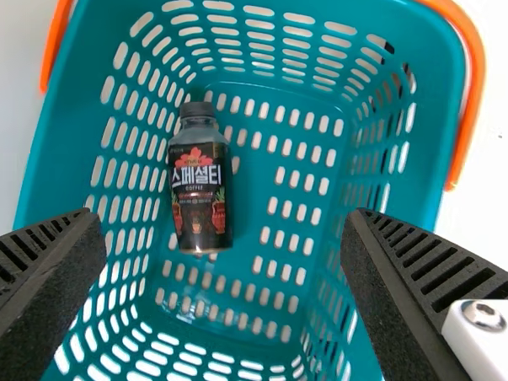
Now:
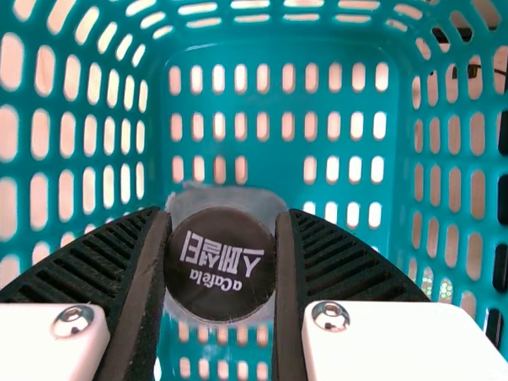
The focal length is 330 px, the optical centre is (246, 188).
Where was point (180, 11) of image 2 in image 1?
[222, 59]
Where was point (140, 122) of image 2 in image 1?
[180, 116]
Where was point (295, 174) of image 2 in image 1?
[270, 175]
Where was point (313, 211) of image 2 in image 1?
[276, 204]
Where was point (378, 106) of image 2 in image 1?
[332, 145]
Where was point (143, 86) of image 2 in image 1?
[188, 96]
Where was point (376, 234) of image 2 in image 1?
[314, 230]
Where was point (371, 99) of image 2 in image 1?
[328, 139]
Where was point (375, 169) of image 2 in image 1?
[322, 186]
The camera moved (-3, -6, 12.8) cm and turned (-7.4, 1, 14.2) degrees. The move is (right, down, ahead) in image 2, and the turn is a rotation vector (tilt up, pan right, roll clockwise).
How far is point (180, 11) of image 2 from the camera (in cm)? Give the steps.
Match in image 1: (222, 59)
Lens distortion: small
Without the rotation = (222, 59) rotated by (7.4, -1, -14.2) degrees = (176, 19)
Disparity in y = 19 − 11 = 8 px, too small to triangulate
Depth by eye ≈ 21.2 cm
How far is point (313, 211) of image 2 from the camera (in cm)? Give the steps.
Match in image 1: (276, 204)
Lens distortion: small
Without the rotation = (276, 204) rotated by (7.4, -1, -14.2) degrees = (268, 155)
Disparity in y = 155 − 211 = -56 px
Pixels from centre = 155 − 188 = -33 px
Depth = (focal length × move down − pixels from centre × move ahead) / disparity = (330 × (-6) − (-33) × 12.8) / (-56) = (-1980 − (-422.4)) / (-56) = -1557.6 / (-56) = 27.8 cm
